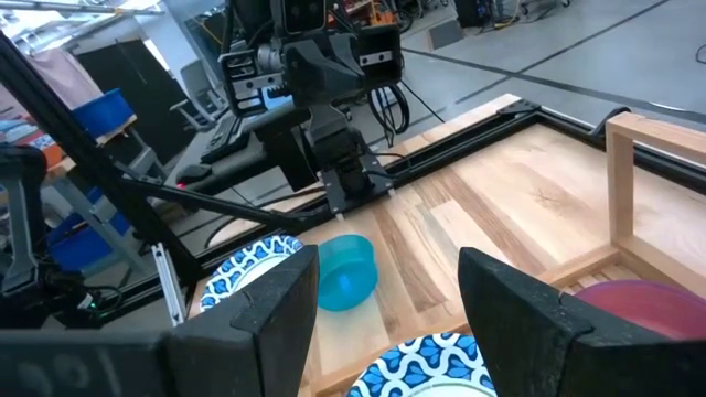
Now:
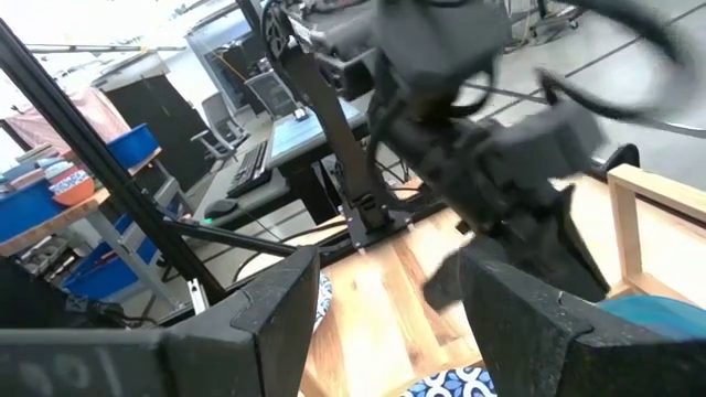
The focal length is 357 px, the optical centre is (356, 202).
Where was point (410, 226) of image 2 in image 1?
[391, 191]
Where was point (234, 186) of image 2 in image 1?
[208, 151]
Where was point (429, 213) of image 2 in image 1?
[411, 178]
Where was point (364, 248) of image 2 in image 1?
[342, 214]
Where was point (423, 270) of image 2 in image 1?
[402, 236]
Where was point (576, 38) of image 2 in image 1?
[567, 16]
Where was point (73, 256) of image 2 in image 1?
[44, 227]
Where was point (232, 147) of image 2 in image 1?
[213, 118]
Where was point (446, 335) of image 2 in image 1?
[424, 301]
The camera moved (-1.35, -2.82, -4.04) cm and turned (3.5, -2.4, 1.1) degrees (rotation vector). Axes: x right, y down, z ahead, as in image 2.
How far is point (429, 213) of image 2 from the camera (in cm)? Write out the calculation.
Match in image 1: (411, 178)
Lens distortion: small
With the camera's turn undone = (411, 178) rotated by (-3.5, 2.4, -1.1) degrees = (426, 199)
Parallax in y = 199 - 213 = -14 px
Pixels from centre = 199 - 202 = -3 px
Depth = (focal length * move down - pixels from centre * move ahead) / parallax = (357 * (-2.82) - (-3) * (-4.04)) / (-14) = (-1006.74 - 12.12) / (-14) = -1018.86 / (-14) = 72.8 cm
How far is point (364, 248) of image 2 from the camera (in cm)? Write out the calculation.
Match in image 1: (342, 214)
Lens distortion: small
With the camera's turn undone = (342, 214) rotated by (-3.5, 2.4, -1.1) degrees = (357, 236)
Parallax in y = 236 - 248 = -12 px
Pixels from centre = 236 - 202 = 34 px
Depth = (focal length * move down - pixels from centre * move ahead) / parallax = (357 * (-2.82) - 34 * (-4.04)) / (-12) = (-1006.74 - (-137.36)) / (-12) = -869.38 / (-12) = 72.4 cm
